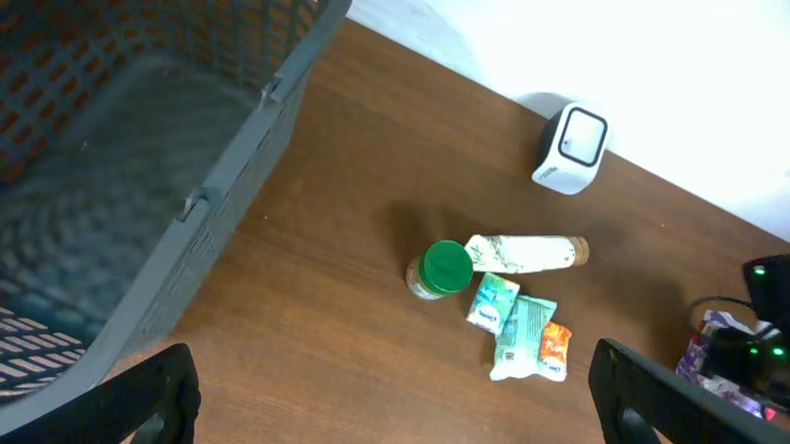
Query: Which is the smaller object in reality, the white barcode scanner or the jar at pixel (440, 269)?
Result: The jar
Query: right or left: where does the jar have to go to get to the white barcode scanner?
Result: Right
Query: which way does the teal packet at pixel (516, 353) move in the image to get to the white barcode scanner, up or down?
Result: Up
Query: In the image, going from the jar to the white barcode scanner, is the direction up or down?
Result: Up
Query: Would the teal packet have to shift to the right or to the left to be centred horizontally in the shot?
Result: Left
